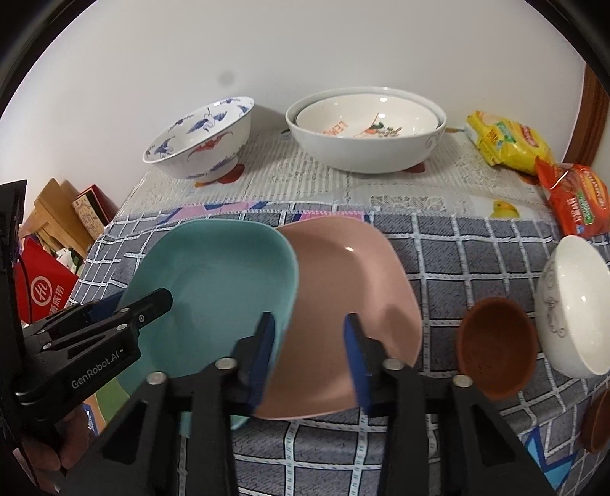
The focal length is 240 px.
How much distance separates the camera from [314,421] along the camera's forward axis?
0.409 feet

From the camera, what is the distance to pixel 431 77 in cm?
25.2

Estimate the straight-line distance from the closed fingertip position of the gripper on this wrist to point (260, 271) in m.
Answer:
0.055

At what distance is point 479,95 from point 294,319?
45.4 cm

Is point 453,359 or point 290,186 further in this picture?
point 290,186

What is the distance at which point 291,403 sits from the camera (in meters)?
0.125

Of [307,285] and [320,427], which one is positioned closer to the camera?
[320,427]

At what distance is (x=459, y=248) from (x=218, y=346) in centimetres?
21.2

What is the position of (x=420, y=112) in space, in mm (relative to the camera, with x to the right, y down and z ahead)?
(149, -198, 245)

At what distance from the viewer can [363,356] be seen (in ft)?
0.262

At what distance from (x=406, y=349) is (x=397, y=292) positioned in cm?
4.1

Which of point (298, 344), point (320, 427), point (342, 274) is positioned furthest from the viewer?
point (342, 274)

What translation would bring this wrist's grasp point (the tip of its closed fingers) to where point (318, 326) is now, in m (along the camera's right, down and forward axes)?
(0.006, 0.011, 0.037)

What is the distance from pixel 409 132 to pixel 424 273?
0.214 meters

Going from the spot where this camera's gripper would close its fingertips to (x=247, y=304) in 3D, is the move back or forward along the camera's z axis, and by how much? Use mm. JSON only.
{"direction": "forward", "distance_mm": 25}

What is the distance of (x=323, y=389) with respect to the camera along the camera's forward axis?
0.439 ft

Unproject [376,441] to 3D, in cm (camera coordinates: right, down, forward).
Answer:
(4.0, 10.8, 10.5)

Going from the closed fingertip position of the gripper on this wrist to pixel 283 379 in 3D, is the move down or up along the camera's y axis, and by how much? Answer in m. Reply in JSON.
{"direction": "down", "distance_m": 0.043}

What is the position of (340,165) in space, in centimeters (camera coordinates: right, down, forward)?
(3.3, -10.1, 23.5)

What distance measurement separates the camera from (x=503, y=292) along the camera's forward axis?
5.94 inches

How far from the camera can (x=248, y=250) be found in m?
0.163

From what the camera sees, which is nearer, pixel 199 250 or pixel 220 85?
pixel 199 250

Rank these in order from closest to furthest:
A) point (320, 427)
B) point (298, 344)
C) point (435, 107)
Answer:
1. point (320, 427)
2. point (298, 344)
3. point (435, 107)

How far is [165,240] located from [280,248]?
0.336 feet

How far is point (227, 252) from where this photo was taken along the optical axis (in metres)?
0.170

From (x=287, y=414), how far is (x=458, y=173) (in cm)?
31.3

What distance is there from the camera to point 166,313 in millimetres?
159
